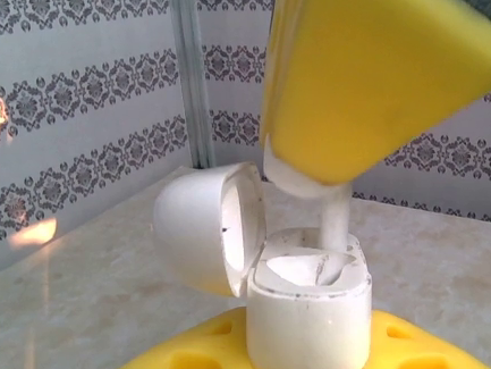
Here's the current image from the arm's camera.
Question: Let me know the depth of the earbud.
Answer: Approximately 0.080 m.

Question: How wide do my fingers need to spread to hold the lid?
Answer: Approximately 0.019 m.

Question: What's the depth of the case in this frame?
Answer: Approximately 0.066 m.

